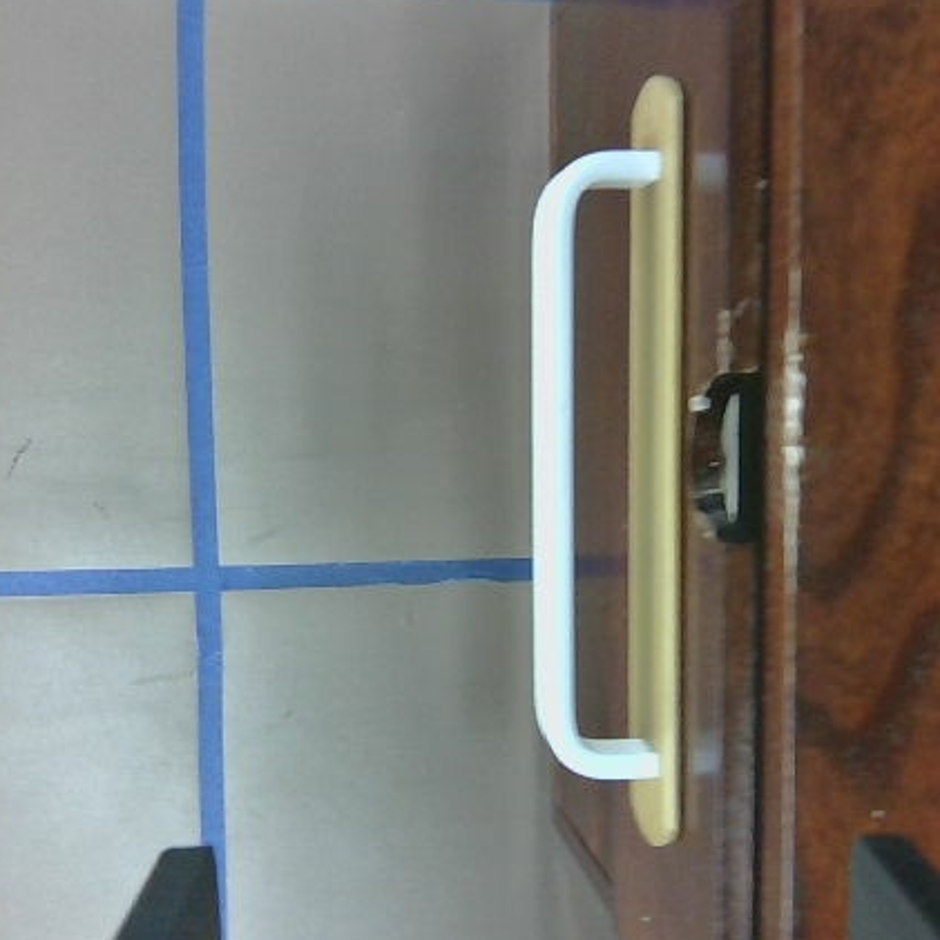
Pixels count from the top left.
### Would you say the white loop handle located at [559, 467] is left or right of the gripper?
right

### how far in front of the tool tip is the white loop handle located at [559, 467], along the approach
about 4.8 inches

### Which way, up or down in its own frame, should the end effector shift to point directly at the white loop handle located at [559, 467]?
up

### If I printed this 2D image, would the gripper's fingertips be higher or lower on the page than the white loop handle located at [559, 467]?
lower

